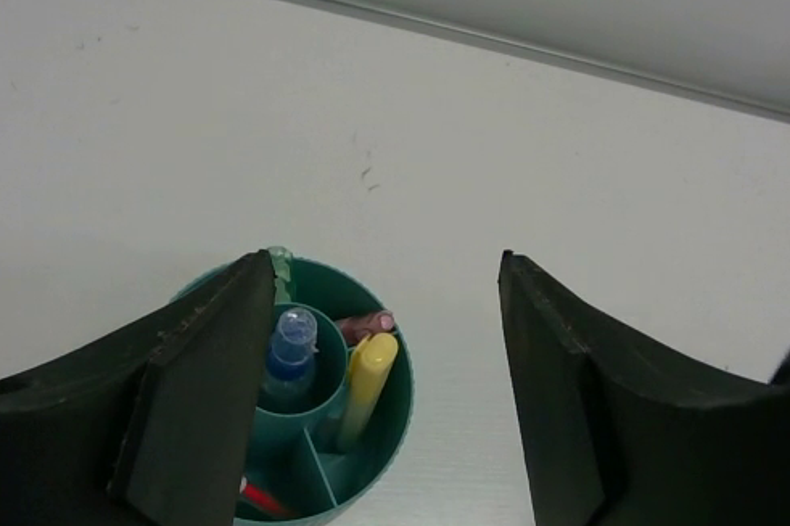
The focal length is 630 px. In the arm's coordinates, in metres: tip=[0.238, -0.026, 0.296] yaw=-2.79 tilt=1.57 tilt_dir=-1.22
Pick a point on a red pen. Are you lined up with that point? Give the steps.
Red pen: pixel (266, 501)
Where the gripper would land, going straight down: (260, 519)
Offset right in the image ≈ 0.002 m
Offset up in the image ≈ 0.008 m
Image right, in the arm's axes = (cos(yaw), sin(yaw)) = (cos(-2.79), sin(-2.79)) = (-0.939, -0.344)
Image up, in the arm's axes = (-sin(yaw), cos(yaw)) = (0.344, -0.939)
Move = offset right · image right + offset up · image up = 0.002 · (-0.939, -0.344) + 0.008 · (0.344, -0.939) = (0.001, -0.008) m
Target = tip + move = (0.238, -0.026) + (0.001, -0.008) = (0.239, -0.034) m
Distance to move = √(0.001² + (-0.008)²) = 0.008 m
Lined up (within 0.02 m)? 0.008 < 0.02, so yes
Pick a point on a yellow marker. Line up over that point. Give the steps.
Yellow marker: pixel (366, 385)
Where the gripper would land, going straight down: (260, 519)
Offset right in the image ≈ 0.037 m
Offset up in the image ≈ 0.046 m
Image right, in the arm's axes = (cos(yaw), sin(yaw)) = (cos(-2.79), sin(-2.79)) = (-0.939, -0.344)
Image up, in the arm's axes = (-sin(yaw), cos(yaw)) = (0.344, -0.939)
Move = offset right · image right + offset up · image up = 0.037 · (-0.939, -0.344) + 0.046 · (0.344, -0.939) = (-0.019, -0.056) m
Target = tip + move = (0.238, -0.026) + (-0.019, -0.056) = (0.219, -0.082) m
Distance to move = √((-0.019)² + (-0.056)²) = 0.059 m
Lined up before moving (within 0.02 m)? 0.059 ≥ 0.02, so no
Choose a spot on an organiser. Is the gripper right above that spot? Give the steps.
Organiser: pixel (401, 406)
Where the gripper would land, going straight down: (260, 519)
Offset right in the image ≈ 0.068 m
Offset up in the image ≈ 0.055 m
Image right, in the arm's axes = (cos(yaw), sin(yaw)) = (cos(-2.79), sin(-2.79)) = (-0.939, -0.344)
Image up, in the arm's axes = (-sin(yaw), cos(yaw)) = (0.344, -0.939)
Move = offset right · image right + offset up · image up = 0.068 · (-0.939, -0.344) + 0.055 · (0.344, -0.939) = (-0.045, -0.075) m
Target = tip + move = (0.238, -0.026) + (-0.045, -0.075) = (0.193, -0.101) m
Distance to move = √((-0.045)² + (-0.075)²) = 0.087 m
Lined up (within 0.02 m)? 0.087 ≥ 0.02, so no
